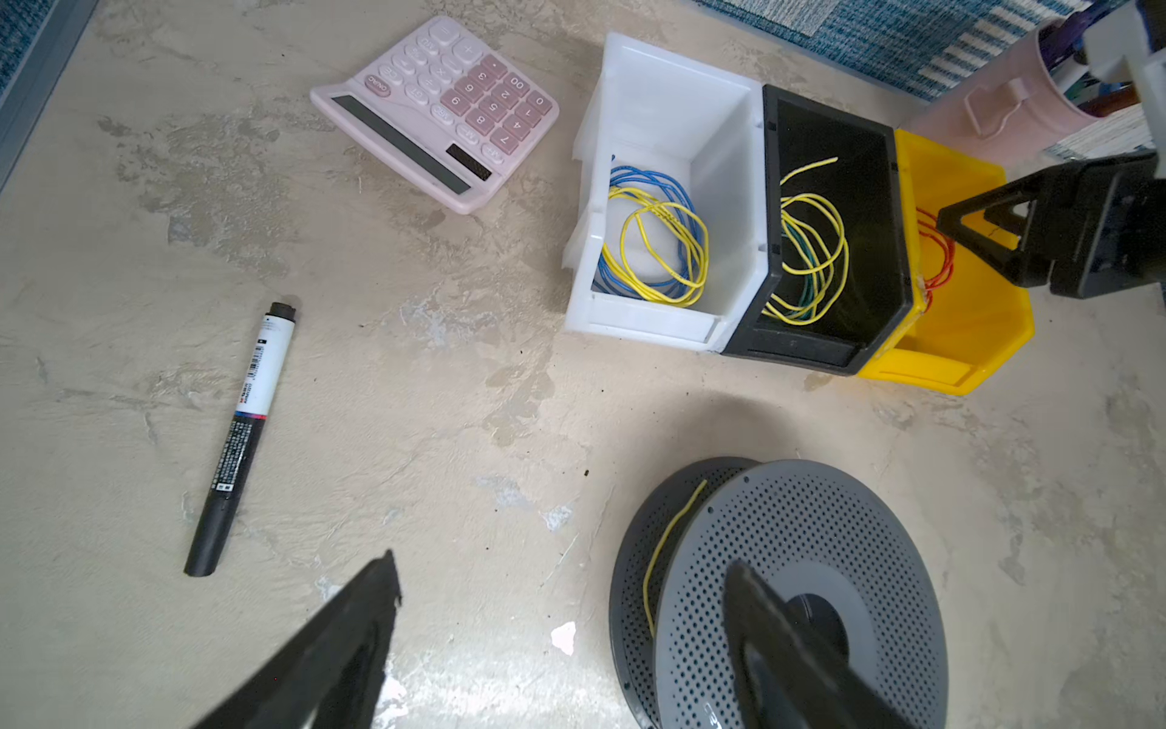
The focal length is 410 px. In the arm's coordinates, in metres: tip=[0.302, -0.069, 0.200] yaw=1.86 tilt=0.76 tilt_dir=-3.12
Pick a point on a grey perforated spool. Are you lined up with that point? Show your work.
Grey perforated spool: at (795, 520)
Where the gripper would land, going straight down: (487, 513)
Gap right in the image ≈ 0.180 m
Gap up in the image ≈ -0.005 m
Image right, in the arm's axes = (cos(yaw), sin(yaw)) = (cos(1.86), sin(1.86)) = (-0.285, 0.958)
Image up, in the arm's axes = (-sin(yaw), cos(yaw)) = (-0.958, -0.285)
Move = gap right × image right + gap up × image up = 0.180 × (-0.285, 0.958) + (-0.005) × (-0.958, -0.285) = (-0.047, 0.174) m
Target = tip + move = (0.302, -0.069) + (-0.047, 0.174) = (0.255, 0.105) m
Distance to move = √((-0.047)² + 0.174²) = 0.180 m
Lined up (within 0.02 m)? 0.180 ≥ 0.02, so no
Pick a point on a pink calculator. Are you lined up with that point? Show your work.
Pink calculator: at (439, 107)
Where the gripper would land, going straight down: (487, 513)
Gap right in the image ≈ -0.046 m
Gap up in the image ≈ 0.260 m
Image right, in the arm's axes = (cos(yaw), sin(yaw)) = (cos(1.86), sin(1.86)) = (-0.285, 0.958)
Image up, in the arm's axes = (-sin(yaw), cos(yaw)) = (-0.958, -0.285)
Move = gap right × image right + gap up × image up = -0.046 × (-0.285, 0.958) + 0.260 × (-0.958, -0.285) = (-0.236, -0.118) m
Target = tip + move = (0.302, -0.069) + (-0.236, -0.118) = (0.066, -0.187) m
Distance to move = √((-0.236)² + (-0.118)²) = 0.264 m
Lined up (within 0.02 m)? 0.264 ≥ 0.02, so no
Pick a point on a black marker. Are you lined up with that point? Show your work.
Black marker: at (277, 327)
Where the gripper would land, going straight down: (487, 513)
Gap right in the image ≈ -0.131 m
Gap up in the image ≈ 0.105 m
Image right, in the arm's axes = (cos(yaw), sin(yaw)) = (cos(1.86), sin(1.86)) = (-0.285, 0.958)
Image up, in the arm's axes = (-sin(yaw), cos(yaw)) = (-0.958, -0.285)
Move = gap right × image right + gap up × image up = -0.131 × (-0.285, 0.958) + 0.105 × (-0.958, -0.285) = (-0.063, -0.155) m
Target = tip + move = (0.302, -0.069) + (-0.063, -0.155) = (0.239, -0.224) m
Distance to move = √((-0.063)² + (-0.155)²) = 0.167 m
Lined up (within 0.02 m)? 0.167 ≥ 0.02, so no
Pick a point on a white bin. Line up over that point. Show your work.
White bin: at (674, 117)
Where the gripper would land, going straight down: (487, 513)
Gap right in the image ≈ 0.128 m
Gap up in the image ≈ 0.268 m
Image right, in the arm's axes = (cos(yaw), sin(yaw)) = (cos(1.86), sin(1.86)) = (-0.285, 0.958)
Image up, in the arm's axes = (-sin(yaw), cos(yaw)) = (-0.958, -0.285)
Move = gap right × image right + gap up × image up = 0.128 × (-0.285, 0.958) + 0.268 × (-0.958, -0.285) = (-0.293, 0.046) m
Target = tip + move = (0.302, -0.069) + (-0.293, 0.046) = (0.009, -0.023) m
Distance to move = √((-0.293)² + 0.046²) = 0.297 m
Lined up already (within 0.02 m)? 0.297 ≥ 0.02, so no
